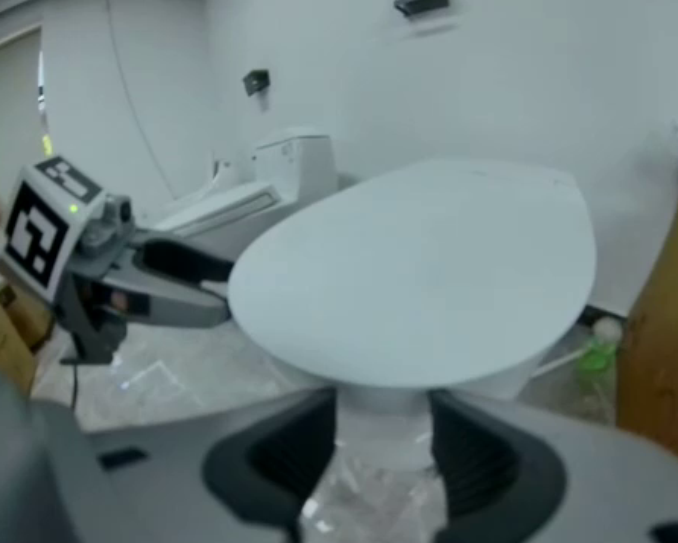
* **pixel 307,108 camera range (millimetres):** 1101
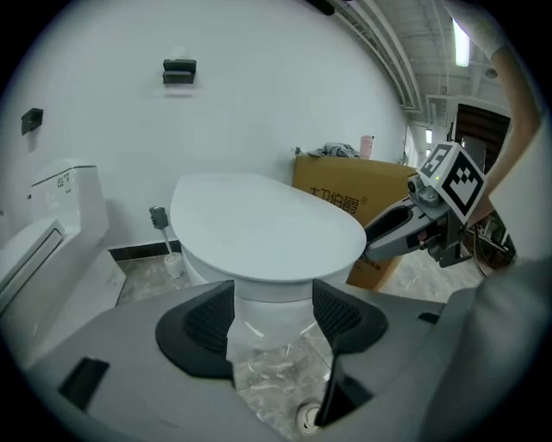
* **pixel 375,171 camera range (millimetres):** 478
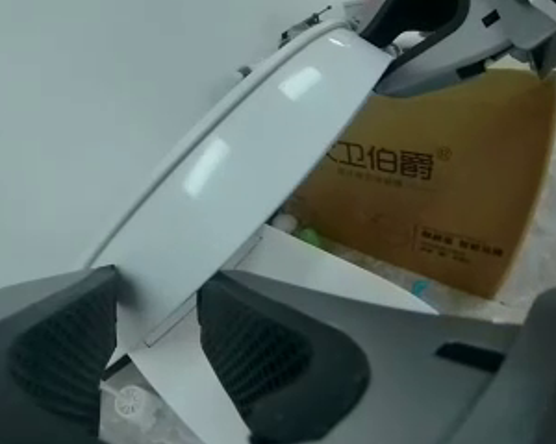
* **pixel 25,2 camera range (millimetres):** 293
